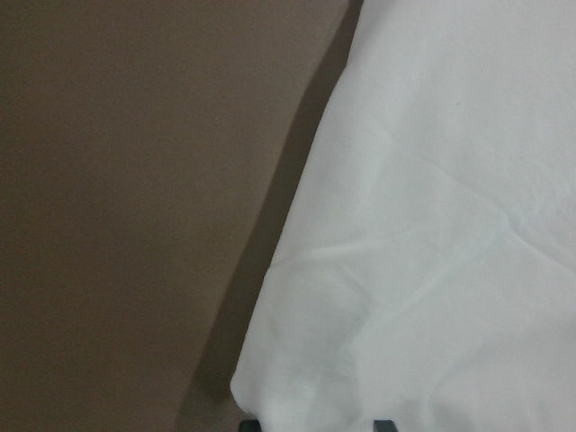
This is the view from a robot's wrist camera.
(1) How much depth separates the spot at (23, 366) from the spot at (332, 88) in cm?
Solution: Roughly 4.6 centimeters.
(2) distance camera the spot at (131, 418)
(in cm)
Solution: Roughly 15.7 centimeters.
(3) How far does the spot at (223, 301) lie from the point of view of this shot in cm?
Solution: Roughly 17.1 centimeters.
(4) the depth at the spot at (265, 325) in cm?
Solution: Roughly 16.8 centimeters.
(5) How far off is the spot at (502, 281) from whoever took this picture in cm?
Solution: Roughly 22.2 centimeters.
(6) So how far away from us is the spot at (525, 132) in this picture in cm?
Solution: Roughly 23.0 centimeters.
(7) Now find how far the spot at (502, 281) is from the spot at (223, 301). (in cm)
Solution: Roughly 14.9 centimeters.
